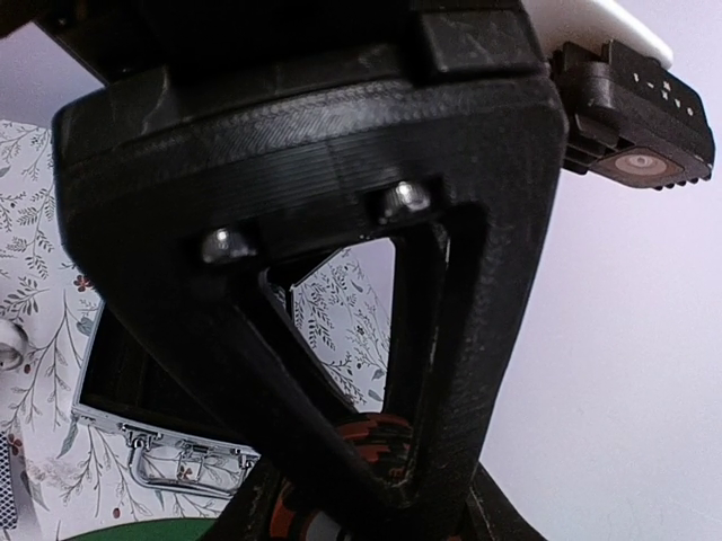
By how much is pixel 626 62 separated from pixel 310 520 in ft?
0.38

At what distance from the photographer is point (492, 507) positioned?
0.06m

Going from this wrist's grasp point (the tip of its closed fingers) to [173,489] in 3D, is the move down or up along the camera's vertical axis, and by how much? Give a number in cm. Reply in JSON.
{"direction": "down", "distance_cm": 11.7}

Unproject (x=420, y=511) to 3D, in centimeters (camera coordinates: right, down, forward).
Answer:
(1.0, 4.4, 6.0)

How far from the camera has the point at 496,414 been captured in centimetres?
49.7

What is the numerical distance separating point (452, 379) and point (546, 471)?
0.53 metres

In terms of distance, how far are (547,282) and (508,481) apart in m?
0.29

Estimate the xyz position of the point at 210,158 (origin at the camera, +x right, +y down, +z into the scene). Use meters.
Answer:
(-0.015, -0.011, 0.036)

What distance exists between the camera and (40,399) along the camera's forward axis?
20.6 centimetres

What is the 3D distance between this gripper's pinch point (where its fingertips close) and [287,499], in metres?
0.03

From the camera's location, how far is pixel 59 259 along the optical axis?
283 mm

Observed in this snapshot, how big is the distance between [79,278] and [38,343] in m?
0.08

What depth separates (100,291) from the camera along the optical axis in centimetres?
3.8

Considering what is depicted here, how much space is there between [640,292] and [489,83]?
49.0 centimetres

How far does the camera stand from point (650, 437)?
1.180 feet

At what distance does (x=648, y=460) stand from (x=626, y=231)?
0.30 m

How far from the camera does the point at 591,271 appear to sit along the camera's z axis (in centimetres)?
43.6

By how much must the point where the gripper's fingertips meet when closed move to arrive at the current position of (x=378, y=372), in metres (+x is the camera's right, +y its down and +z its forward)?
(0.020, 0.091, 0.422)

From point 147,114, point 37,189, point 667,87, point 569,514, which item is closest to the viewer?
point 147,114

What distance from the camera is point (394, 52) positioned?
38 millimetres

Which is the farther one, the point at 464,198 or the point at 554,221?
the point at 554,221

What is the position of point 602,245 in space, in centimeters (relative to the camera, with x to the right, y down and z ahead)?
(31.0, -3.0, 42.9)

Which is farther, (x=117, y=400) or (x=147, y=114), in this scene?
(x=117, y=400)

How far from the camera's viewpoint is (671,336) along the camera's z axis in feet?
1.19

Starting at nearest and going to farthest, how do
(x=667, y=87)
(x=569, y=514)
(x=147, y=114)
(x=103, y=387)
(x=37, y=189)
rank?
(x=147, y=114) → (x=667, y=87) → (x=103, y=387) → (x=37, y=189) → (x=569, y=514)

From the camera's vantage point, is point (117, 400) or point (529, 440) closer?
point (117, 400)

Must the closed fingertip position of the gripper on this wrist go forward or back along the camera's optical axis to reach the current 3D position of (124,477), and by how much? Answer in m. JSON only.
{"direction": "forward", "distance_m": 0.127}
